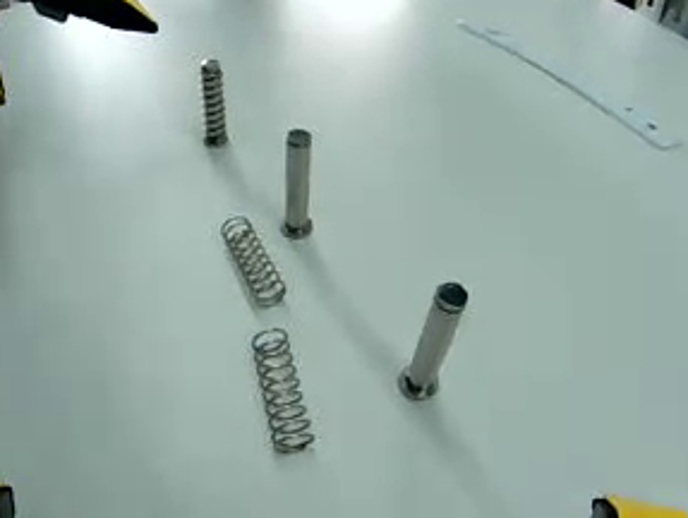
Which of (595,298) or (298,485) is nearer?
(298,485)

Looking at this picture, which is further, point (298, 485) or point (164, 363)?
point (164, 363)

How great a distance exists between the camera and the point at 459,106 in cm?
40.2

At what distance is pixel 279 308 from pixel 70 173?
179 mm

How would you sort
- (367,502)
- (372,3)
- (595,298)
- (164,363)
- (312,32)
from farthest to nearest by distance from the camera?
(372,3)
(312,32)
(595,298)
(164,363)
(367,502)

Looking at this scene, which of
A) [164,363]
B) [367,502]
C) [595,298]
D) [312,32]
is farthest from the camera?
[312,32]

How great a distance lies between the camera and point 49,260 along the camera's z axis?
9.50 inches

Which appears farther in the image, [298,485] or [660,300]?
[660,300]

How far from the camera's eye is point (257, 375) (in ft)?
0.686

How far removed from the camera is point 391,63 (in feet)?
1.489

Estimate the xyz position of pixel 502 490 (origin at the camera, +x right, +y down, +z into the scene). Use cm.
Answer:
(6.5, 9.1, 18.1)

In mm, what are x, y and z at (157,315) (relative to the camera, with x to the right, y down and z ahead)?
(-87, 27, 225)

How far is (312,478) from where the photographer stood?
17.9 centimetres

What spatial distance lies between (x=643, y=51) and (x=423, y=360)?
2.367ft

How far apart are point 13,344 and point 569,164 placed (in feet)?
1.254

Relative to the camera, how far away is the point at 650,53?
645 mm

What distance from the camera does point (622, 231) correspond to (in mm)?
307

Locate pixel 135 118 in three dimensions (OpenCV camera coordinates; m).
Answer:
(-0.155, -0.107, 0.350)

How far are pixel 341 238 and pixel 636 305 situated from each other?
17.6cm

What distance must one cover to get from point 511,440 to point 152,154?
27.5 cm

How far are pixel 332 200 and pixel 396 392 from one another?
5.08 inches

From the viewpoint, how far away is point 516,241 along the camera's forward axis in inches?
11.34

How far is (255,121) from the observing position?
35.6cm
